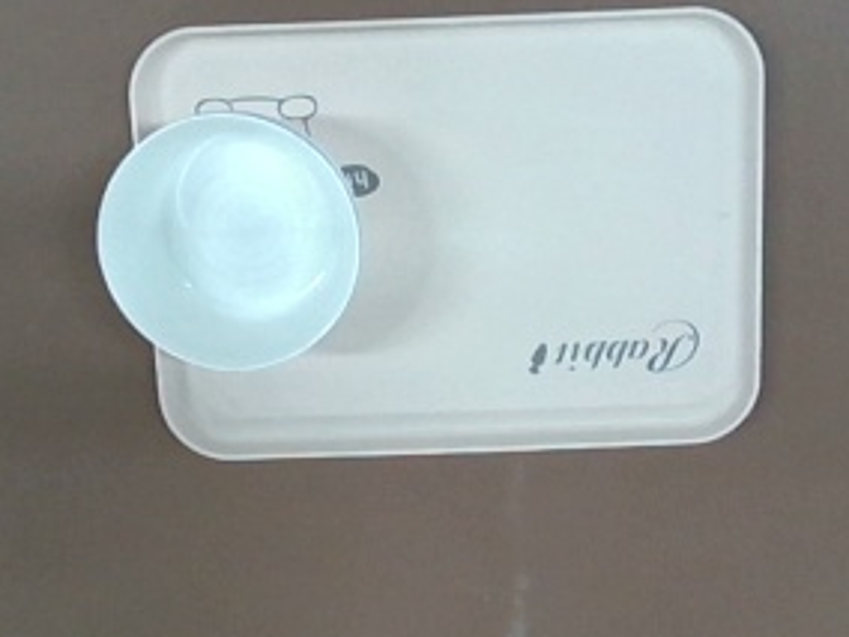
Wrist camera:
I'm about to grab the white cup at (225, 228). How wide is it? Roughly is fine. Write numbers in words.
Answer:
twelve centimetres
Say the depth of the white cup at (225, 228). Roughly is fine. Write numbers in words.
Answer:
fifty-seven centimetres
